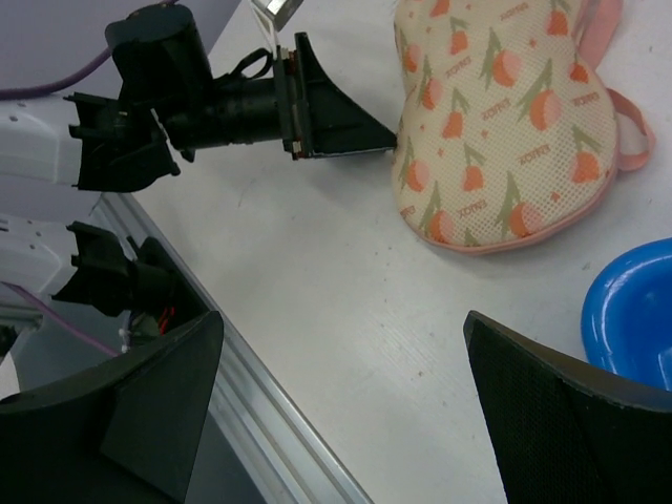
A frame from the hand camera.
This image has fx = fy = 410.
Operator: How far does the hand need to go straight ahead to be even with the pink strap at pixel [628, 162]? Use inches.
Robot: Around 7.0 in to go.
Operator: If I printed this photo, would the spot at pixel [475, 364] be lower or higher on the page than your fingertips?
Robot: The spot at pixel [475, 364] is lower in the photo.
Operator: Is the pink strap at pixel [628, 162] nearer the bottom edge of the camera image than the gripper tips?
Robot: No.
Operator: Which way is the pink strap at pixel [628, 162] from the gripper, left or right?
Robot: Looks like right.
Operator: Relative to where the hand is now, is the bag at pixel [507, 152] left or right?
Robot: Right!
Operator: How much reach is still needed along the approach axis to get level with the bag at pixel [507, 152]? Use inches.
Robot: 7.1 in along the approach axis.
